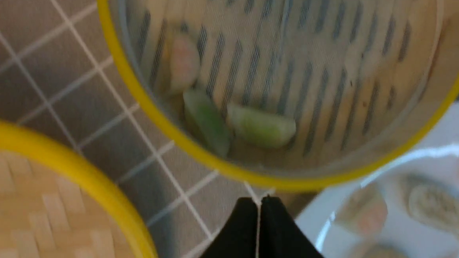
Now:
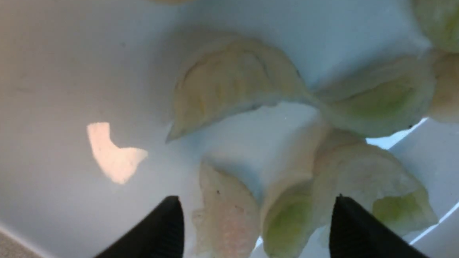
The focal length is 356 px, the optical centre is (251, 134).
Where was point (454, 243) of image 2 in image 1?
out of view
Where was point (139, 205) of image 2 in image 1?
out of view
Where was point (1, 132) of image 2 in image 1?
out of view
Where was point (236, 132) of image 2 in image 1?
out of view
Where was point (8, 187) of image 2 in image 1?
out of view
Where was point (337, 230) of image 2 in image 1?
on the gripper
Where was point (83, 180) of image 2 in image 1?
out of view
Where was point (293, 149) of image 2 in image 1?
out of view
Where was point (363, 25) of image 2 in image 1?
[443, 252]
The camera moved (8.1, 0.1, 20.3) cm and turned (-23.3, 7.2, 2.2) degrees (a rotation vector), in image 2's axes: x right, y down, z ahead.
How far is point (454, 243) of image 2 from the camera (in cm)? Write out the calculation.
Same point in image 1: out of view, so can't triangulate
Depth by eye: about 17.5 cm
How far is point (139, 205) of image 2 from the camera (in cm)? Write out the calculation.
Same point in image 1: out of view, so can't triangulate
Depth by eye: about 13.5 cm
